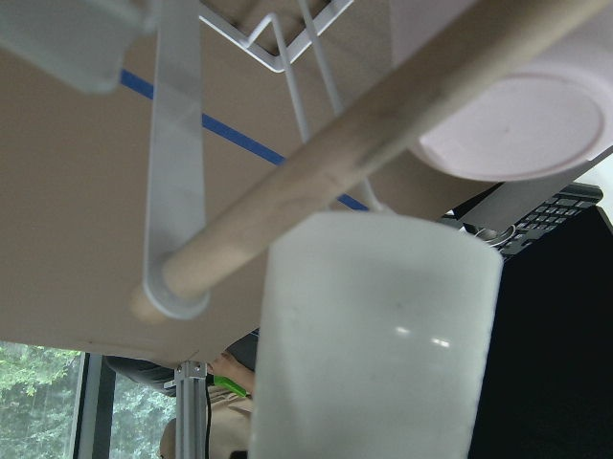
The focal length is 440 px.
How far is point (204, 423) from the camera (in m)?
0.592
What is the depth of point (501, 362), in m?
0.450
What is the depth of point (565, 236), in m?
0.410
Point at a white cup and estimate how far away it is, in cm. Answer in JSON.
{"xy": [377, 313], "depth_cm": 10.1}
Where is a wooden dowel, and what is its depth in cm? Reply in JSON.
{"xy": [499, 33], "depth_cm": 6.9}
